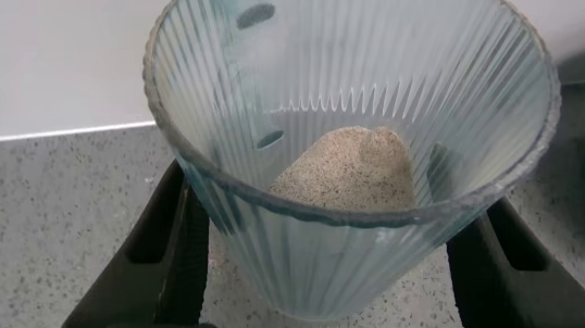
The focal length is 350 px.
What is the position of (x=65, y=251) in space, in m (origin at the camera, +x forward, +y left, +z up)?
(0.254, 0.166, -0.064)

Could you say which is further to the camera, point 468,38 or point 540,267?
point 468,38

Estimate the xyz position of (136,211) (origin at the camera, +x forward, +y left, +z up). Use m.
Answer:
(0.271, 0.121, -0.037)

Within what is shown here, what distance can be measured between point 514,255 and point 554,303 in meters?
0.015

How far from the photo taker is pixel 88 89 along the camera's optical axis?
0.284 meters

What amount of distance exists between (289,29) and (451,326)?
8.13 inches

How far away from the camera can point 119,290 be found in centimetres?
7.0

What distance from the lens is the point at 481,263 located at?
8.4 cm

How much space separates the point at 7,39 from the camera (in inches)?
9.52

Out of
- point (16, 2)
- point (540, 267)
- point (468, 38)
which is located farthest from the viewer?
point (16, 2)

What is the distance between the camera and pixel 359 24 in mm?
124

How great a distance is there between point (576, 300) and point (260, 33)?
110mm

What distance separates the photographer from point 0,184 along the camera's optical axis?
28.7cm

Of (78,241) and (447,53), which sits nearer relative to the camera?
(447,53)

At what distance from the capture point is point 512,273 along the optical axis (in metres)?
0.075

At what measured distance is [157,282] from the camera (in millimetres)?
72

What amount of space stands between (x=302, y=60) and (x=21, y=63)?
0.790 feet
